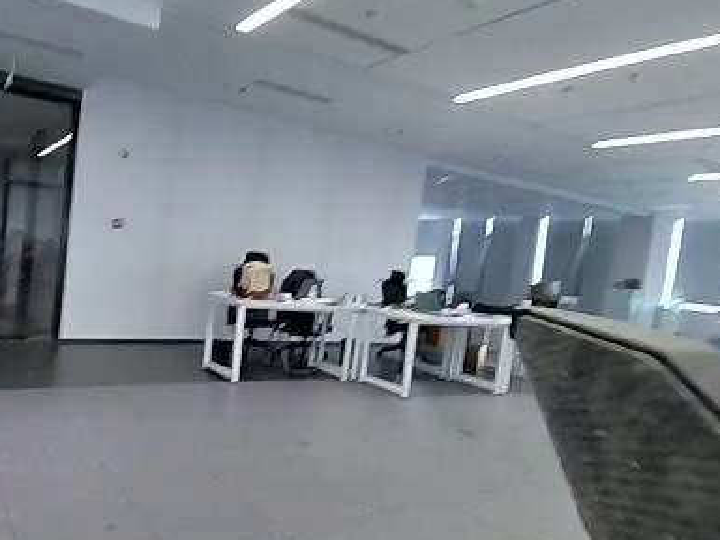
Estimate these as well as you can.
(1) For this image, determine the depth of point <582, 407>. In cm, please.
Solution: around 8.1 cm
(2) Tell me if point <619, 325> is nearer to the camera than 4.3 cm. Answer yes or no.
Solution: no
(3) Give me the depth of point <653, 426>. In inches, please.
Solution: around 2.7 in
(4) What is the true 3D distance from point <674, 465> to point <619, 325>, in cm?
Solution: around 2.3 cm
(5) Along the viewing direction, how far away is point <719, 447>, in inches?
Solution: around 2.3 in
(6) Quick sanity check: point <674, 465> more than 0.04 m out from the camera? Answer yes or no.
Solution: yes
